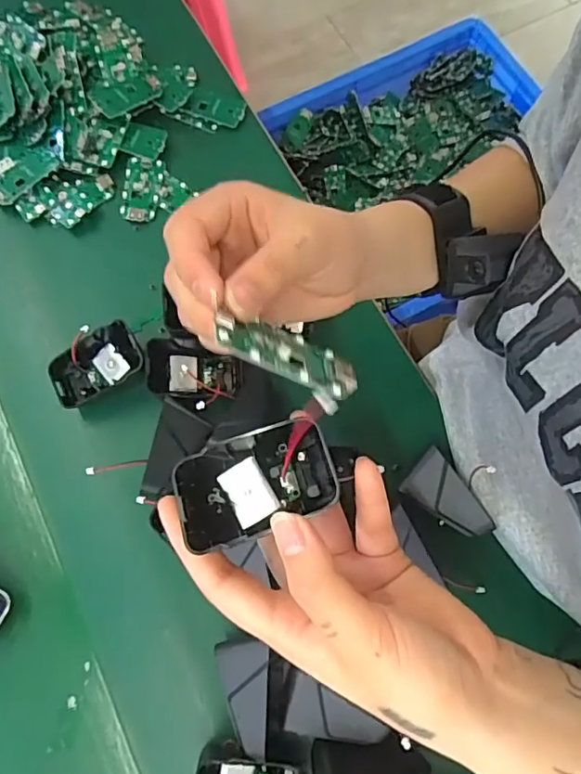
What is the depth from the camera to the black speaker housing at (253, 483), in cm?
24.1
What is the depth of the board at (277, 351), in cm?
22.1
